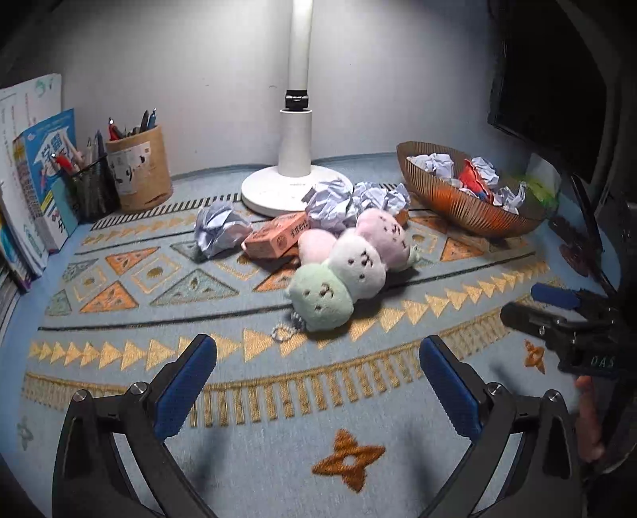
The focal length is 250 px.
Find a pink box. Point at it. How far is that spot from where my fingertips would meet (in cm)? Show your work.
Where the fingertips would meet: pixel (315, 329), depth ≈ 13.1 cm
Pink box: pixel (276, 238), depth ≈ 21.0 cm
Ahead = object depth − fingertip depth = 21.0 − 13.1 = 7.9 cm
Right of the fingertips ≈ -3.3 cm
Down from the fingertips ≈ -5.8 cm
Straight-line distance = √(ahead² + right² + down²) = √(7.9² + (-3.3)² + (-5.8)²) = 10.3 cm
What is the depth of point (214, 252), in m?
0.232
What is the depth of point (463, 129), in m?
0.422
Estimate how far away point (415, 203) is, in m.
0.348
